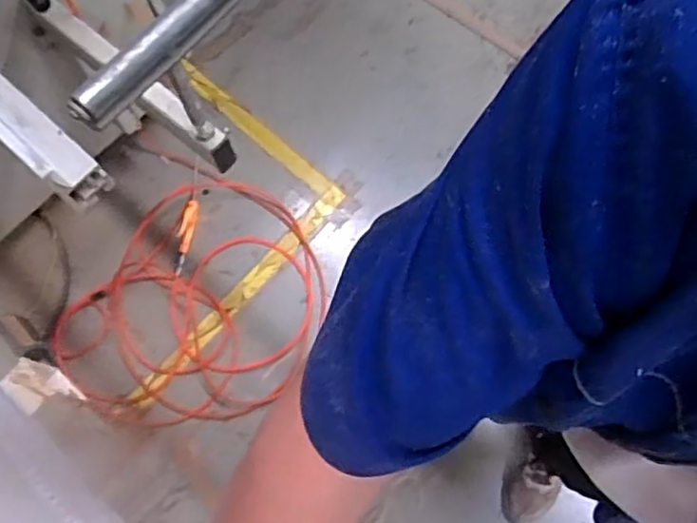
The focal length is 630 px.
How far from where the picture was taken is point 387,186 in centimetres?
166.8

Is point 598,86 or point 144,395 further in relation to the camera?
point 144,395

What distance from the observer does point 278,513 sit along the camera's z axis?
32.7 cm

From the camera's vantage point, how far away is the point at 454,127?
173.0 cm

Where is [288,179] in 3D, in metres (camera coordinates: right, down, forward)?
(-0.161, -0.219, 1.688)

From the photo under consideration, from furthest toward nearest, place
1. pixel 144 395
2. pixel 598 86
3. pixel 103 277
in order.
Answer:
pixel 103 277, pixel 144 395, pixel 598 86

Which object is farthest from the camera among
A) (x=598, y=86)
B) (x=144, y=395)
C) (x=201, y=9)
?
(x=144, y=395)

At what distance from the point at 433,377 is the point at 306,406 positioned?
78mm

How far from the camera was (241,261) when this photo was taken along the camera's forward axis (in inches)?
63.42

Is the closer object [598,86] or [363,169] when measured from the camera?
[598,86]

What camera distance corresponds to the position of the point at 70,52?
1294mm

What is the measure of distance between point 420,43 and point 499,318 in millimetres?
1736

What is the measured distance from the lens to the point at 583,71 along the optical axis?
0.189 metres

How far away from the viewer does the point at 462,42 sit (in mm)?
1830

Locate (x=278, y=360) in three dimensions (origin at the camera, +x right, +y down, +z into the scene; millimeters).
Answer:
(-166, 237, 1511)

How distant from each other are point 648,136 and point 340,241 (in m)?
1.437

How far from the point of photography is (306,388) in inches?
12.57

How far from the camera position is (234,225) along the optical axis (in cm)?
163.2

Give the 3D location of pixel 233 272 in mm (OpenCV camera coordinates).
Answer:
(-292, 28, 1601)

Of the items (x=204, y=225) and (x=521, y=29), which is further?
(x=521, y=29)

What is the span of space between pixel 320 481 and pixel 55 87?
4.209ft

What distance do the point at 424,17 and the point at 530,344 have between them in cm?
177.4

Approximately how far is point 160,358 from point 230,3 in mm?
940
